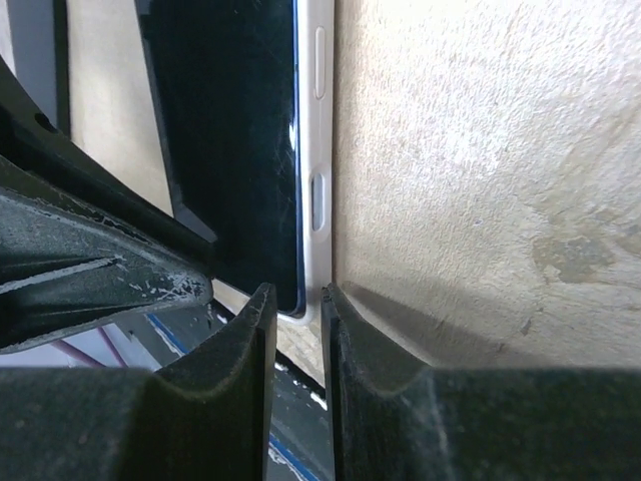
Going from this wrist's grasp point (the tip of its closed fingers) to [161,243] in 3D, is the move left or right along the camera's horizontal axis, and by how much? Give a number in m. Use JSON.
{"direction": "left", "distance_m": 0.052}

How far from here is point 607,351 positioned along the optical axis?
9.8cm

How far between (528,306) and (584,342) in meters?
0.014

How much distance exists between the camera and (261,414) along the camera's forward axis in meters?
0.105

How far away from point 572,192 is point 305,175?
0.070 meters

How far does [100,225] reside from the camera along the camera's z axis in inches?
5.35

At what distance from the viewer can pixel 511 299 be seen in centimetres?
11.1

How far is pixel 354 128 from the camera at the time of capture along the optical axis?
0.126m

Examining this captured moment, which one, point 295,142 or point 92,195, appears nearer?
point 295,142

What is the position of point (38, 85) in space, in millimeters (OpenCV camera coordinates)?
(-202, -111, 302)

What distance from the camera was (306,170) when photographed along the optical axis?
13.0cm

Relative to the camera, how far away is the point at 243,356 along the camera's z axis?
0.276 feet

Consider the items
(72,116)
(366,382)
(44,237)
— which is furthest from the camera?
(72,116)

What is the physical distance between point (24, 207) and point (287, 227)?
7.9cm

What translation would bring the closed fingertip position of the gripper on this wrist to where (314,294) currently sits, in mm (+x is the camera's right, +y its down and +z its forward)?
(5, 1, 4)

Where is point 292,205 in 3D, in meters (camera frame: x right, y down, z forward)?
(-0.009, -0.011, 0.140)

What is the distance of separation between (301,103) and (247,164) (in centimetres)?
3.5

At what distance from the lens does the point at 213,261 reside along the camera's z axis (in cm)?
17.2

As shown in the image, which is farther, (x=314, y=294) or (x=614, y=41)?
(x=314, y=294)

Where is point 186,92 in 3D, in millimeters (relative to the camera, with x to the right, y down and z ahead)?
(-50, -55, 162)

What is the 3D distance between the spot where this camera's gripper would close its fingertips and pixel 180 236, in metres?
0.051

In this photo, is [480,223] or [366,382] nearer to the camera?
[366,382]

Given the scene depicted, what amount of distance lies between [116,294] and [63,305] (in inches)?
0.77

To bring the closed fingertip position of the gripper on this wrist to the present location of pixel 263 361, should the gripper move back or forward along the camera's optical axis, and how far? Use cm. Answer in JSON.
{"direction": "back", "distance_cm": 4.1}

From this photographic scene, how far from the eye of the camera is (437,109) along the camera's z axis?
0.348ft

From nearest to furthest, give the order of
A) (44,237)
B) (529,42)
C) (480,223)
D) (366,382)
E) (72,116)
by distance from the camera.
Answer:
(366,382), (529,42), (480,223), (44,237), (72,116)

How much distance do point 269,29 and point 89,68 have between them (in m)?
0.182
